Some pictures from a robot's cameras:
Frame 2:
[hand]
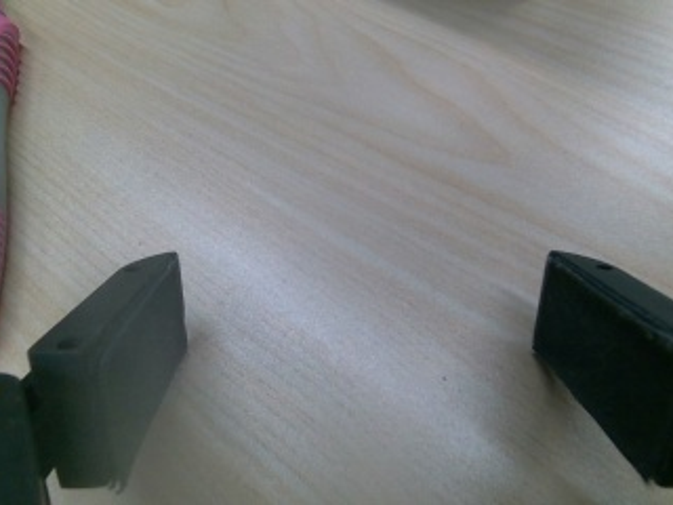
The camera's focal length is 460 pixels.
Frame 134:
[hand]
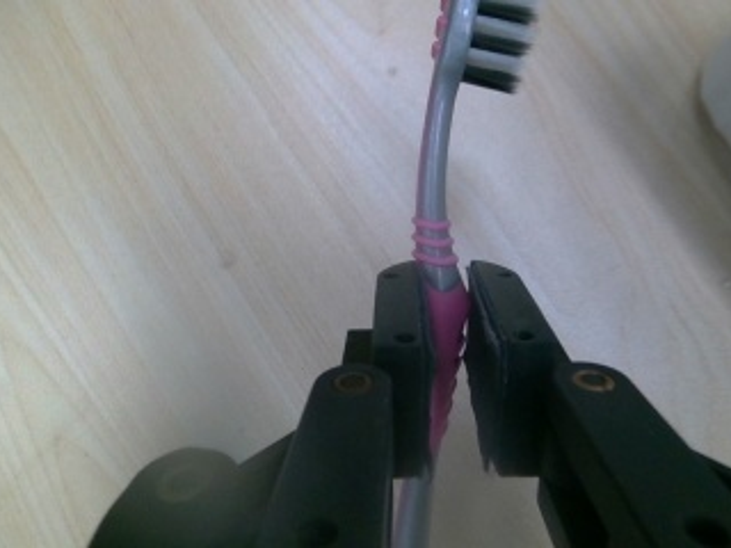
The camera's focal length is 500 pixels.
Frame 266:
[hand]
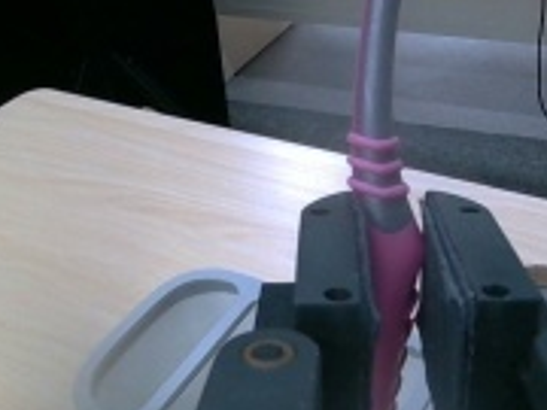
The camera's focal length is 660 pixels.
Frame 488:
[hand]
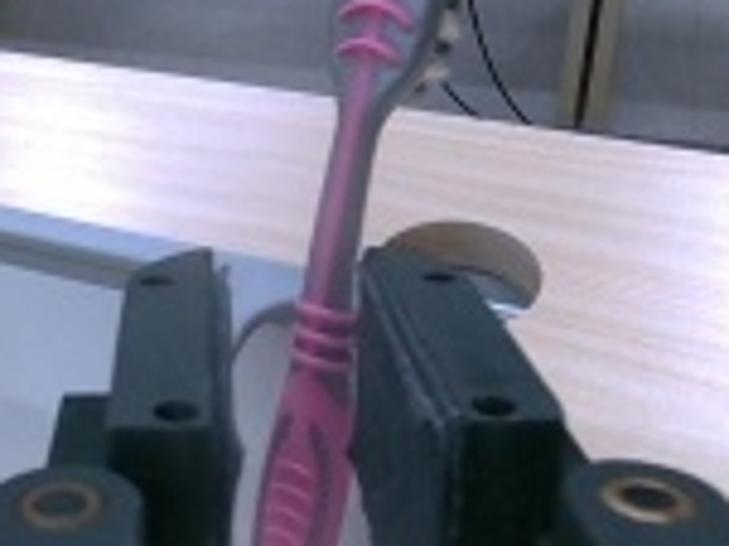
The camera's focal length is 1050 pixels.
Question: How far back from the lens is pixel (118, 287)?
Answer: 15.9 cm

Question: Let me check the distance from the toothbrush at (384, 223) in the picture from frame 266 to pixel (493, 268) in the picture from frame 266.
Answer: 2.2 cm

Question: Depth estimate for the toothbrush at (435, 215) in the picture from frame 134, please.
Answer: 9.9 cm

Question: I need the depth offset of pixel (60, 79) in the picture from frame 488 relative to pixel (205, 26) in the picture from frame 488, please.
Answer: -145.1 cm

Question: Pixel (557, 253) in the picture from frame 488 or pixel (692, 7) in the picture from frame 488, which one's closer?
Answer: pixel (557, 253) in the picture from frame 488

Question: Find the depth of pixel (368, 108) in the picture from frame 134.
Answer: 17.0 cm

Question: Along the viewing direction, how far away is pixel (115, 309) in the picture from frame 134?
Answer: 17.4 cm

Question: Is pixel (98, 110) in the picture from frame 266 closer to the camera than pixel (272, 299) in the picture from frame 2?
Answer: nope

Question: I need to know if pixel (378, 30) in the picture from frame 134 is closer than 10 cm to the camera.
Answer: nope

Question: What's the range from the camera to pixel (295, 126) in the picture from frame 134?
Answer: 17.3 cm

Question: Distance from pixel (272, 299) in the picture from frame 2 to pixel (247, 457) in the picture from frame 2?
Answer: 3.5 cm

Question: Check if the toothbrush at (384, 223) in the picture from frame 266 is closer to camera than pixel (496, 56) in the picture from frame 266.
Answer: yep

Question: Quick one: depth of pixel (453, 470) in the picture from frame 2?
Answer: 9.4 cm

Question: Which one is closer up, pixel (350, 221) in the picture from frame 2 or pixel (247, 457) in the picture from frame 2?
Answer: pixel (247, 457) in the picture from frame 2

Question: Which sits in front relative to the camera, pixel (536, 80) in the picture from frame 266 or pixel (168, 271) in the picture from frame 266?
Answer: pixel (168, 271) in the picture from frame 266

